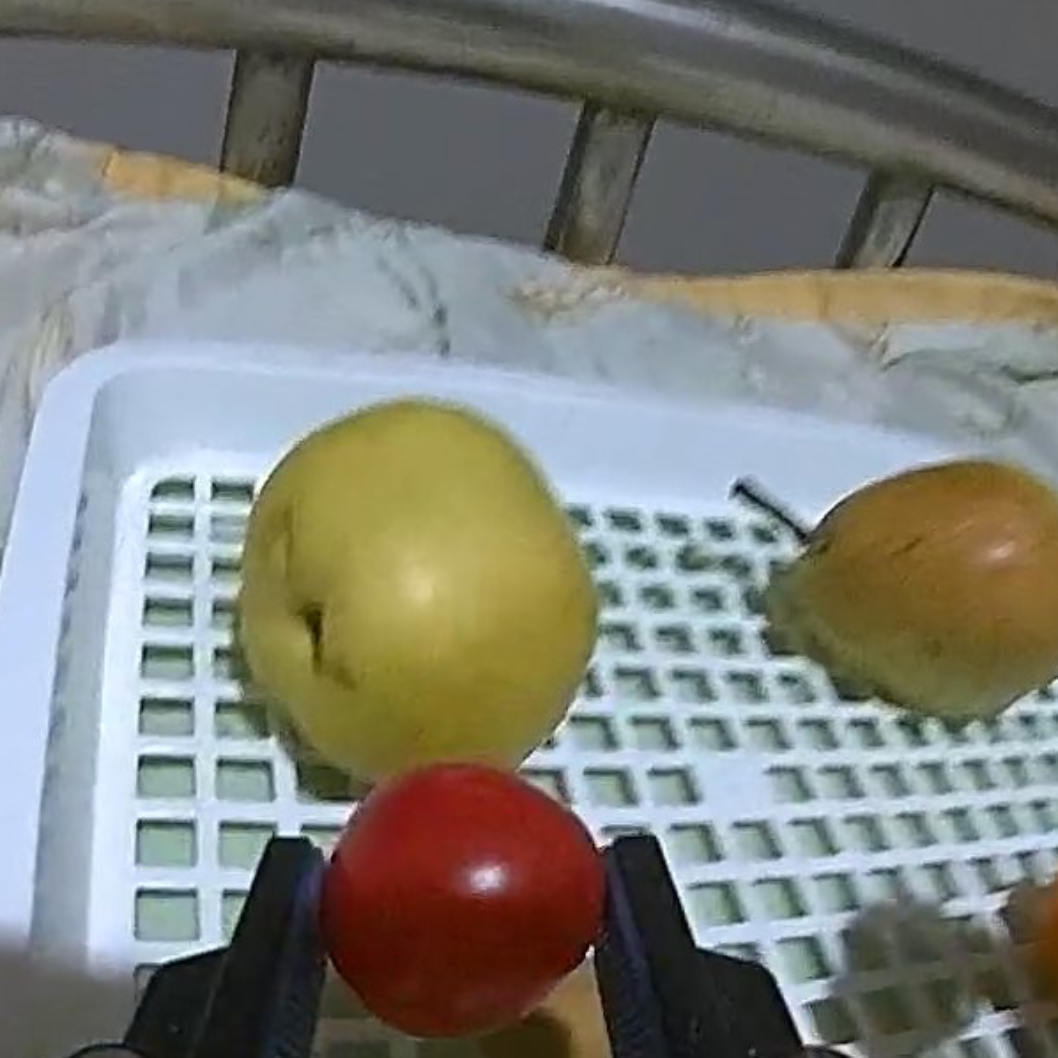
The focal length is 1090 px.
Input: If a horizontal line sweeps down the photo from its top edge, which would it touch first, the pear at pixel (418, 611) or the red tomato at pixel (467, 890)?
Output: The pear.
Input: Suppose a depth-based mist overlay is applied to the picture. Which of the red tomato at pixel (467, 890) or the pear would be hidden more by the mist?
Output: The pear.
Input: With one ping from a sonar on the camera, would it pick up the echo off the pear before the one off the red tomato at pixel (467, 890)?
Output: No.
